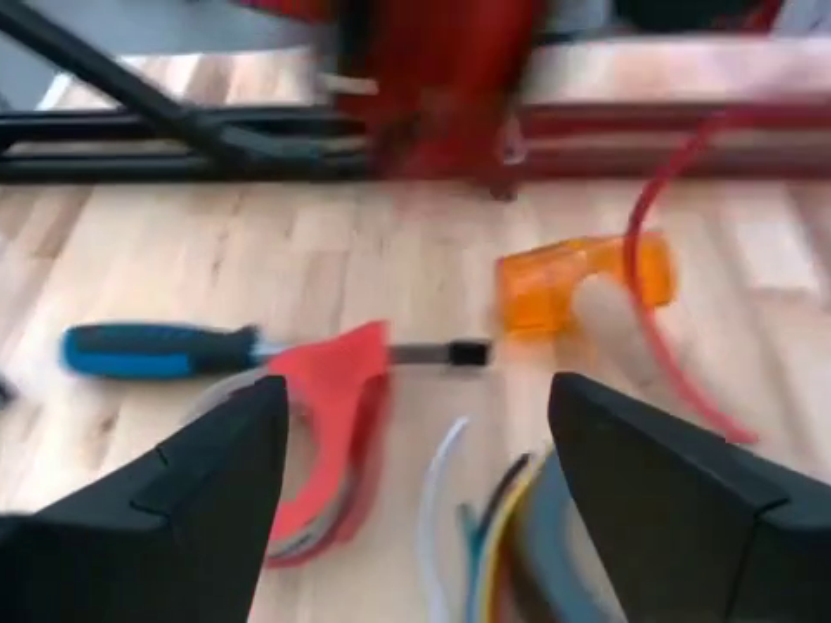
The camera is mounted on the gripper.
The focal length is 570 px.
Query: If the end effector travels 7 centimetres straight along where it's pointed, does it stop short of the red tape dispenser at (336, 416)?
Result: Yes
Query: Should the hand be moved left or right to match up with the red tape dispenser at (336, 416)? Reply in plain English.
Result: Left!
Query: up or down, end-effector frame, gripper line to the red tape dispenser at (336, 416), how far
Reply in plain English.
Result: Target offset 8.6 centimetres down.
